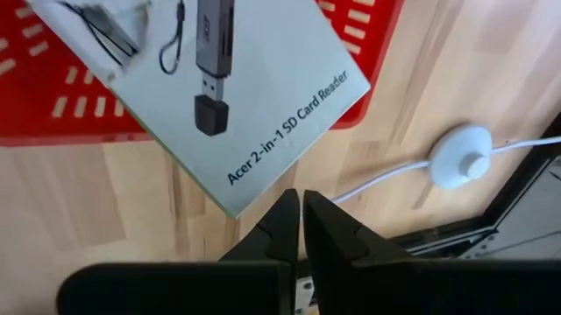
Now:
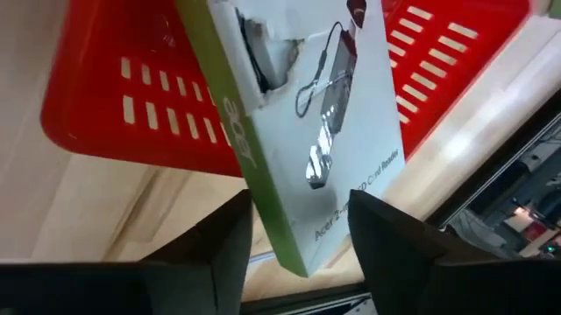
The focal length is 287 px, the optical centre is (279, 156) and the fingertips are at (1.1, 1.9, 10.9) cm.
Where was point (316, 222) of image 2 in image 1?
[229, 167]
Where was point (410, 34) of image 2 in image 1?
out of view
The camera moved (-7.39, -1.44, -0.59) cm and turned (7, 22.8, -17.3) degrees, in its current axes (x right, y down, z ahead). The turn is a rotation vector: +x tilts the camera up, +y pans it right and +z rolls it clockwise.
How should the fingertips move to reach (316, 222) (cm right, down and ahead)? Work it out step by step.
Same point in image 1: (229, 167)
Lens distortion: small
With the camera's turn undone = (229, 167) rotated by (-7, -22.8, 17.3) degrees = (88, 170)
Shift in x = 88 - 316 = -228 px
Pixels from centre = 88 - 279 = -191 px
Depth = (focal length * move right - pixels from centre * move ahead) / shift = (287 * (-7.39) - (-191) * (-0.59)) / (-228) = (-2120.93 - 112.69) / (-228) = -2233.62 / (-228) = 9.8 cm
Right of the camera = (x - centre x) * depth / focal length = (316 - 279) * 9.8 / 287 = 1.3 cm
Down from the camera = (y - centre y) * depth / focal length = (222 - 156) * 9.8 / 287 = 2.3 cm
Offset = (right, down, depth) - fingertips = (1.3, 2.3, 9.8) - (1.1, 1.9, 10.9) = (0.2, 0.4, -1.1) cm
Between the fingers? yes
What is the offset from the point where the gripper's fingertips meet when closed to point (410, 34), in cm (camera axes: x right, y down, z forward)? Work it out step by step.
Same point in image 1: out of view, so can't triangulate
Estimated depth: about 15.9 cm
Right of the camera = (x - centre x) * depth / focal length = (410 - 279) * 15.9 / 287 = 7.3 cm
Down from the camera = (y - centre y) * depth / focal length = (34 - 156) * 15.9 / 287 = -6.8 cm
Offset = (right, down, depth) - fingertips = (7.3, -6.8, 15.9) - (1.1, 1.9, 10.9) = (6.2, -8.7, 5.0) cm
Between the fingers? no
